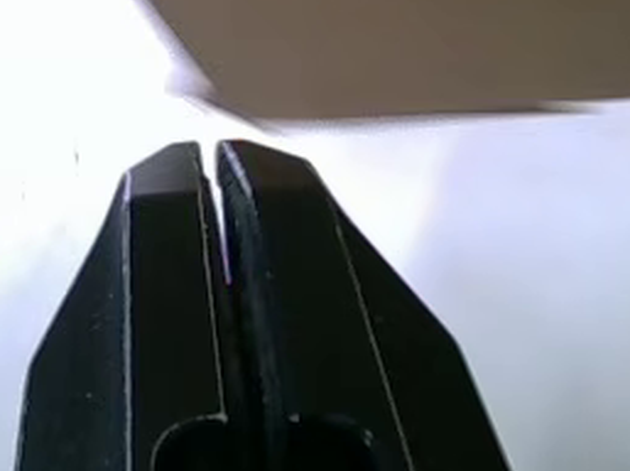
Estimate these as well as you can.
Q1. Give the depth of the spot at pixel column 395, row 469 relative to the camera.
(1) 11.1 centimetres
(2) 6.4 centimetres
A1. 2

Q2. Give an estimate of the distance between the spot at pixel column 555, row 293 and the spot at pixel column 1, row 168.
(1) 31.7 centimetres
(2) 19.7 centimetres
(3) 12.2 centimetres
A2. 2

Q3. Report the depth value at the spot at pixel column 67, row 67.
(1) 62.4 centimetres
(2) 30.8 centimetres
A3. 2

Q4. The spot at pixel column 52, row 121 closer than 40 centimetres to the lens?
(1) Yes
(2) No
A4. 1

Q5. Is the spot at pixel column 555, row 293 more remote from the camera than the spot at pixel column 390, row 376?
(1) Yes
(2) No
A5. 1

Q6. How far is the spot at pixel column 1, row 168 from where the picture was taken?
(1) 17.3 centimetres
(2) 30.3 centimetres
(3) 5.7 centimetres
(4) 9.9 centimetres
A6. 2

Q7. Tell me how far into the scene the spot at pixel column 366, row 344 sits, measured from the camera.
(1) 7.1 centimetres
(2) 10.7 centimetres
(3) 4.7 centimetres
(4) 3.2 centimetres
A7. 1

Q8. The spot at pixel column 67, row 67 from the spot at pixel column 390, row 376, distance?
(1) 26.2 centimetres
(2) 37.3 centimetres
(3) 53.2 centimetres
(4) 75.9 centimetres
A8. 1

